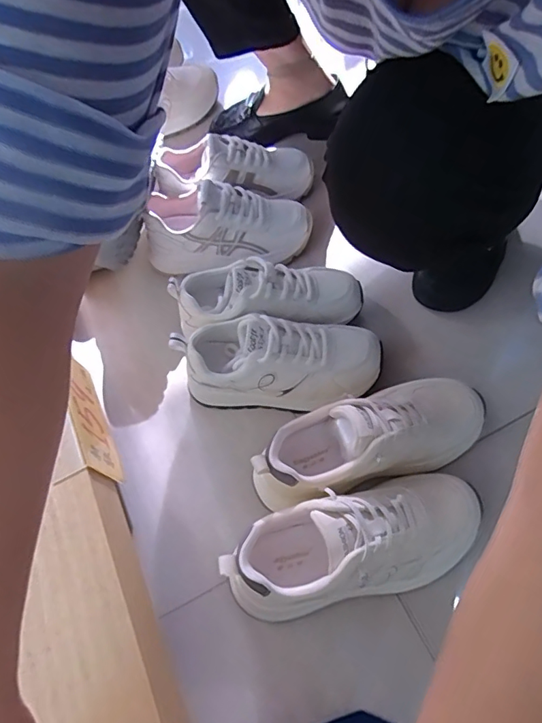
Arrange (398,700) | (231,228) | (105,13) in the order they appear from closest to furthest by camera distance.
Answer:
(105,13)
(398,700)
(231,228)

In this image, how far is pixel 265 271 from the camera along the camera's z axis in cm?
56.3

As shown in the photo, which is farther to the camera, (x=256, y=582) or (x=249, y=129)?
(x=249, y=129)

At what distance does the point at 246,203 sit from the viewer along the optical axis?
625 mm

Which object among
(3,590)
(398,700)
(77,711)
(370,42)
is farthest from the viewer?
(398,700)

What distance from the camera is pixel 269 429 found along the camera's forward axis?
0.57 metres

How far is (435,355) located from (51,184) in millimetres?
467

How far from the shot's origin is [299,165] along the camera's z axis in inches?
27.08

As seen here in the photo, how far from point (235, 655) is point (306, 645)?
69 millimetres

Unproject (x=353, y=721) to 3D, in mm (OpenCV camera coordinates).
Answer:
(73, 318, 421)

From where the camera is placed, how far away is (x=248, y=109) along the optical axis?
74.0cm

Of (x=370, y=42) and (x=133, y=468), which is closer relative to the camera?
(x=370, y=42)

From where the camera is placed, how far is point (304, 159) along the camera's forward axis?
2.258 ft

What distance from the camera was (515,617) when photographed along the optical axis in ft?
0.77

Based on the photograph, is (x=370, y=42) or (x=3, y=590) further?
(x=370, y=42)

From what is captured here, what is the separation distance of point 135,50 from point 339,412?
0.33m

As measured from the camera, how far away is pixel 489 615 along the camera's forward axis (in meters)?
0.24

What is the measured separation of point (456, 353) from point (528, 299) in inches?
3.82

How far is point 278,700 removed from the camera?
439 mm

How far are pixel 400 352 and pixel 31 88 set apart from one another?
472mm

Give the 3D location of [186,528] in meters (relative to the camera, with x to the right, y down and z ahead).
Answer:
(-0.093, 0.184, 0.524)

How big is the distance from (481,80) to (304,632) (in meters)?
0.47

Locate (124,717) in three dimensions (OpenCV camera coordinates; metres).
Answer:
(-0.113, 0.275, 0.367)
